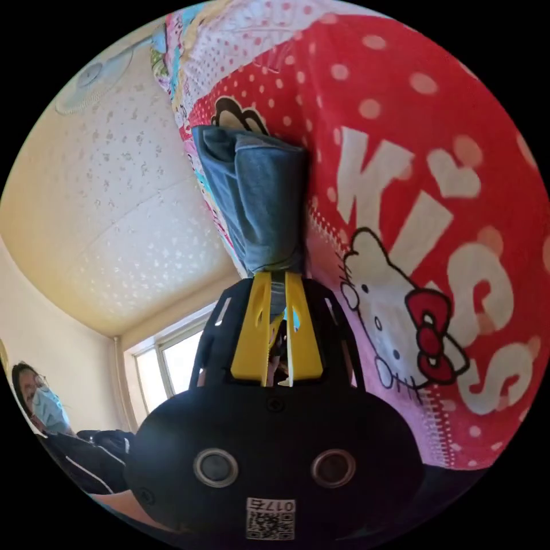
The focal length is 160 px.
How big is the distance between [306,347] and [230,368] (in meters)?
0.04

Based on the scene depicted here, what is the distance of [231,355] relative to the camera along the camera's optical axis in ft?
0.22

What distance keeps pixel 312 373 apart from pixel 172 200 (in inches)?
50.58

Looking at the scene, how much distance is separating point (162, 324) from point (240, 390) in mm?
2001

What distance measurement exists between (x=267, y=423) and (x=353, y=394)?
0.03m

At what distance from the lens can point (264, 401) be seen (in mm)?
45

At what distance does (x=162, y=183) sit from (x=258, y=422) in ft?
4.16

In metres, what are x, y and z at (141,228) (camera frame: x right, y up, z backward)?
(-0.993, 0.395, -0.915)

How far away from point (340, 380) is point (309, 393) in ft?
0.06

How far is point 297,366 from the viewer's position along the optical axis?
6.3cm

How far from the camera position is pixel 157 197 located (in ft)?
2.76

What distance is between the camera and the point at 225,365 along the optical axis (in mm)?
62

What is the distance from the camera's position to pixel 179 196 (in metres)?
0.93

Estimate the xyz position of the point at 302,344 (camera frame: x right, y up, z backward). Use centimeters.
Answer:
(1.3, -2.9, -7.1)

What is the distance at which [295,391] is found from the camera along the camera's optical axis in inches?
1.90

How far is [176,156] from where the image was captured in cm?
71.9

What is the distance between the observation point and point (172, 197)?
906 millimetres

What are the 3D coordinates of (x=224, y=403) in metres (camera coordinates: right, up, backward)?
(-0.017, -0.041, -0.044)
